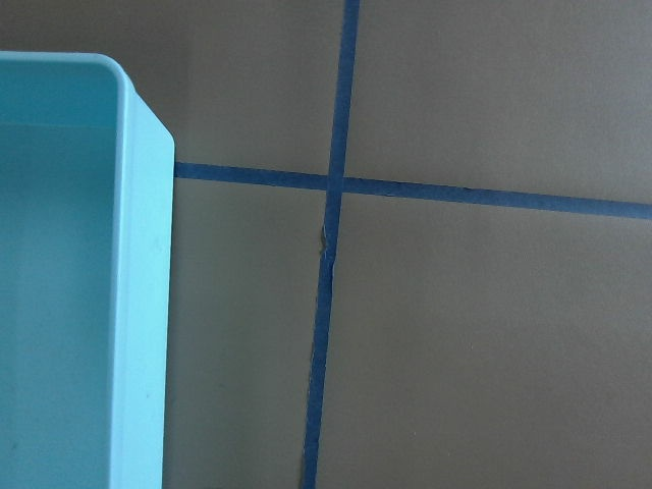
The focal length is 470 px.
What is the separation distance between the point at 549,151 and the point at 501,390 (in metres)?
0.164

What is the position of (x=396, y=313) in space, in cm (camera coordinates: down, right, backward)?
(4.7, 4.6, -31.5)

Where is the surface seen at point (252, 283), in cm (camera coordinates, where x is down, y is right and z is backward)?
(2.7, -5.0, -31.2)

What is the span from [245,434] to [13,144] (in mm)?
243

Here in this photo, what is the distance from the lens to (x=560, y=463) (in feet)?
1.046

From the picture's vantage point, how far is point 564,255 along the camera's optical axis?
317 millimetres

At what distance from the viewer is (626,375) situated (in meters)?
0.319

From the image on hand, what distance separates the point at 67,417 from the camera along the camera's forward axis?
30.9 centimetres

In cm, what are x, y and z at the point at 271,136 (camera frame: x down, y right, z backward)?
(-7.1, -3.7, -31.1)

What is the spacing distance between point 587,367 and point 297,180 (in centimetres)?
23.2

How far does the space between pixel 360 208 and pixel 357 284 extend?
51 mm

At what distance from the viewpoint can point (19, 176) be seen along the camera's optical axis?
30.6 cm

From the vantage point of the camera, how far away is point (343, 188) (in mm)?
313

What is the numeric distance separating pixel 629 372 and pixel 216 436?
28.2 centimetres

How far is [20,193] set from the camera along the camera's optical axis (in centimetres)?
30.6

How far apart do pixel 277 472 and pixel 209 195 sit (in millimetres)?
190

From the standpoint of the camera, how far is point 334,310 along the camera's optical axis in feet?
1.029

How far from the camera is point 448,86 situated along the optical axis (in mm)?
313
